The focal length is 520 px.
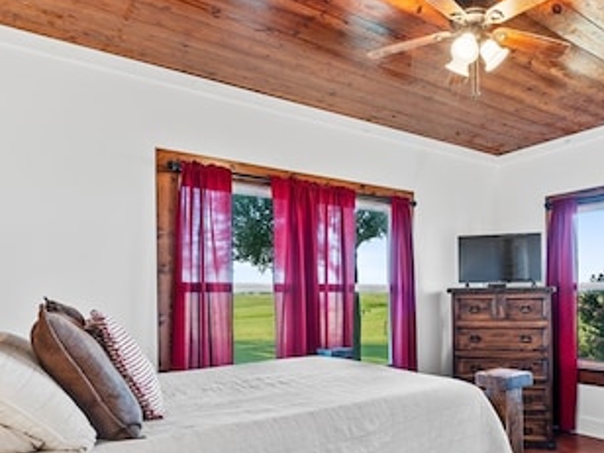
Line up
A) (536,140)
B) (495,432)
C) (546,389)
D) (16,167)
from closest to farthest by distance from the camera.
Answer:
(495,432) → (16,167) → (546,389) → (536,140)

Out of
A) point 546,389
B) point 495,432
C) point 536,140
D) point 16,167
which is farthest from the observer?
point 536,140

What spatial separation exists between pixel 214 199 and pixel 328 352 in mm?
1281

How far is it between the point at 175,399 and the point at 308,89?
7.54 ft

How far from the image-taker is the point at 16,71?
3151mm

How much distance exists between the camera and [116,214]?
330 cm

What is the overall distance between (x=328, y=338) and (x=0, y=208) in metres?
2.08

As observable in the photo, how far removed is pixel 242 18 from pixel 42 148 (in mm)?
1309

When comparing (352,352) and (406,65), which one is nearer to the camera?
(406,65)

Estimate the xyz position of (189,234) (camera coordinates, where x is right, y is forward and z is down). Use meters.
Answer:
(-0.67, 3.42, 0.07)

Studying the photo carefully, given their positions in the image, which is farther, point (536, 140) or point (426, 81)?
point (536, 140)

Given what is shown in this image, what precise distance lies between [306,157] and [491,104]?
4.57 ft

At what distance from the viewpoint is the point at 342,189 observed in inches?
158

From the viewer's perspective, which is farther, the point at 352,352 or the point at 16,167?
the point at 352,352

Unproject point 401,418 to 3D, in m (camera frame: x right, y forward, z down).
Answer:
(0.36, 1.76, 0.69)

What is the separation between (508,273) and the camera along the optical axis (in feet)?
13.9

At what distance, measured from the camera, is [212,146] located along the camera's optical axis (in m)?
3.65

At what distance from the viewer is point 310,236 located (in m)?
3.83

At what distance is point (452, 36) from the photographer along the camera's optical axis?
2.36 metres

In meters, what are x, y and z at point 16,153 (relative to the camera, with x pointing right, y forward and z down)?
(-1.45, 3.11, -0.35)

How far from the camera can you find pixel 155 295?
332 cm

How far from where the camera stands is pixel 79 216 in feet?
10.5

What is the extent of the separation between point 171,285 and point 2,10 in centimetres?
157
